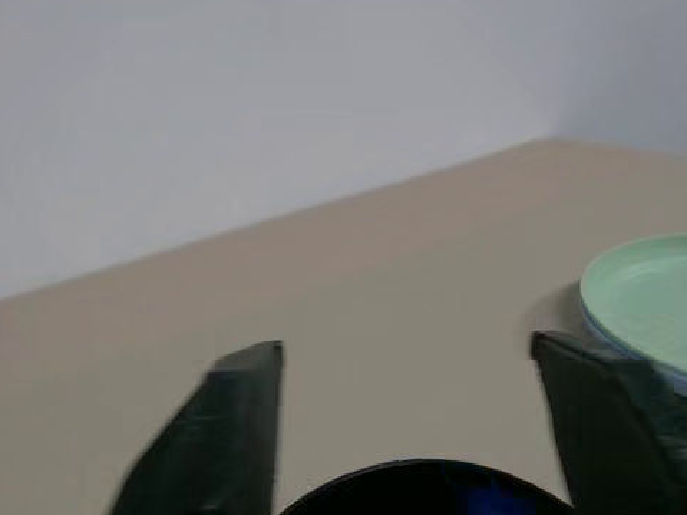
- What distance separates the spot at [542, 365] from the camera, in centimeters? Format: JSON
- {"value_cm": 10.1}
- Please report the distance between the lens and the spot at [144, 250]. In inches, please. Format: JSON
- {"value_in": 23.4}
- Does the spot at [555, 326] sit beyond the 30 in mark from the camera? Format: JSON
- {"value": false}
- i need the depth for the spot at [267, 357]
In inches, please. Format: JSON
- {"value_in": 3.4}
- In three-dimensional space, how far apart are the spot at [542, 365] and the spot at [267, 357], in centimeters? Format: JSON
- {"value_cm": 5.0}
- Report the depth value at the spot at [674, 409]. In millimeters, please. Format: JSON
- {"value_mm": 68}
